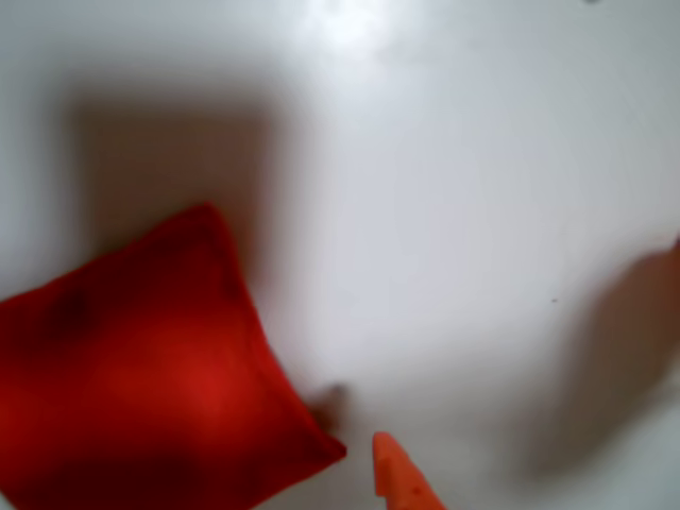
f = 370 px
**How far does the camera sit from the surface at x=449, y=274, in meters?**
0.113

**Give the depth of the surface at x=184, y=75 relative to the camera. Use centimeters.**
8.1

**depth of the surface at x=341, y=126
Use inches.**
3.6

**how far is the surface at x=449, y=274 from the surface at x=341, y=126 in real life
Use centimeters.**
5.5

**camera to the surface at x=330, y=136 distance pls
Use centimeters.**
9.1

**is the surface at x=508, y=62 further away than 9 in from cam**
no

